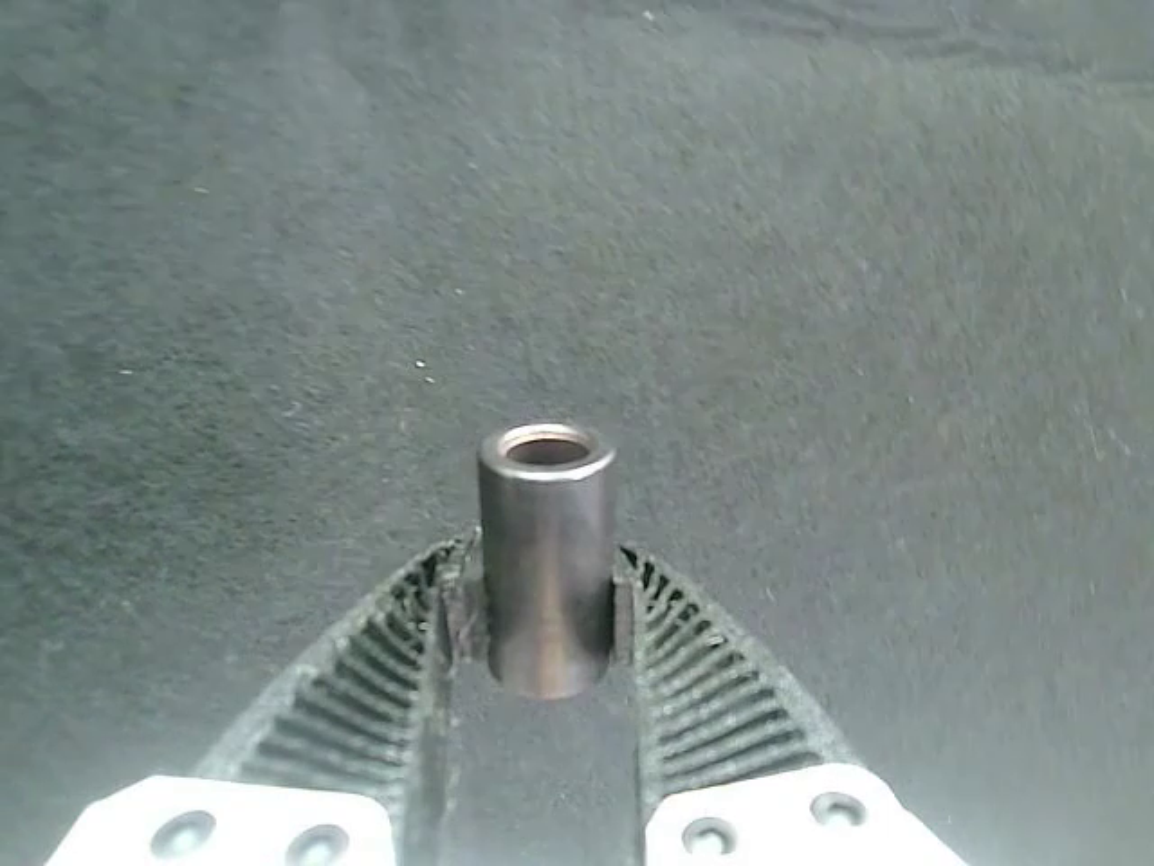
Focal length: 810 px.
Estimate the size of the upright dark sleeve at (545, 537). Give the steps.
Real span ≈ 4.1 cm
Edge pixels: (544, 423), (548, 699)
Span in the image = sqrt((548 - 544)^2 + (699 - 423)^2) = 276 px
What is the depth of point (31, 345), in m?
0.149
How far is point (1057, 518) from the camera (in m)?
0.255
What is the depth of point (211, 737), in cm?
15.2
